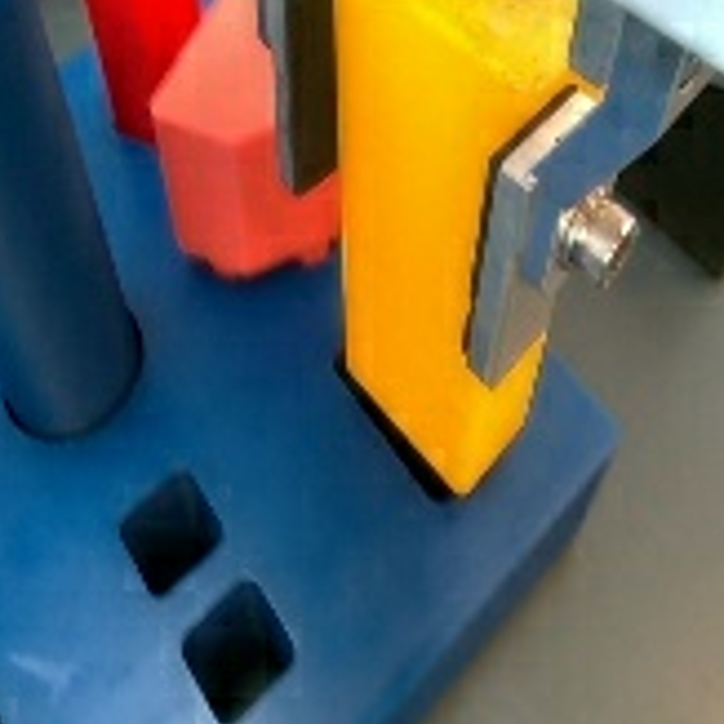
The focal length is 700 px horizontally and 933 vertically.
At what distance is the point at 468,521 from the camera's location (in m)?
0.194

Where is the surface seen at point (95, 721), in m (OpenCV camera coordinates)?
(-0.065, 0.066, 0.167)

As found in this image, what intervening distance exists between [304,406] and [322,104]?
0.257ft

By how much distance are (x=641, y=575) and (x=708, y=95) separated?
144 millimetres

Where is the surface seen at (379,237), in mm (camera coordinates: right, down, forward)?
(4, -21, 162)

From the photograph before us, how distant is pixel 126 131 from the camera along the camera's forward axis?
260 millimetres

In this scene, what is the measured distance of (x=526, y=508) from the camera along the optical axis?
0.644 ft

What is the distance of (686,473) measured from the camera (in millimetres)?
260

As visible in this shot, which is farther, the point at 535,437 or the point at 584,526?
the point at 584,526

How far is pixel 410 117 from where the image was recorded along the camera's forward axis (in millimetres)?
135

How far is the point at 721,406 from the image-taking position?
27.4 centimetres

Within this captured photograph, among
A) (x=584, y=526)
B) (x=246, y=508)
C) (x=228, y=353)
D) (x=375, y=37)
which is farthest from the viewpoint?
(x=584, y=526)

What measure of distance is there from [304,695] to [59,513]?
0.079 meters

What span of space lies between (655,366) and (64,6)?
1.095 feet

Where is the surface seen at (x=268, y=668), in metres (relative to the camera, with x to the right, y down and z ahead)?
(-0.030, 0.074, 0.221)

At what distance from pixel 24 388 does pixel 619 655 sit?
19.4 centimetres

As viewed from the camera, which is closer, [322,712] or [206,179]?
[322,712]

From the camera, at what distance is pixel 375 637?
0.586ft

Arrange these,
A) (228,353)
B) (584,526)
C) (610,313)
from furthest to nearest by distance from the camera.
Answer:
(610,313) → (584,526) → (228,353)

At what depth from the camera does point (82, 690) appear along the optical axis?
170 mm

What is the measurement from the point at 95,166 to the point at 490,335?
18.0 centimetres

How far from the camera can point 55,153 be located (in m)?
0.157
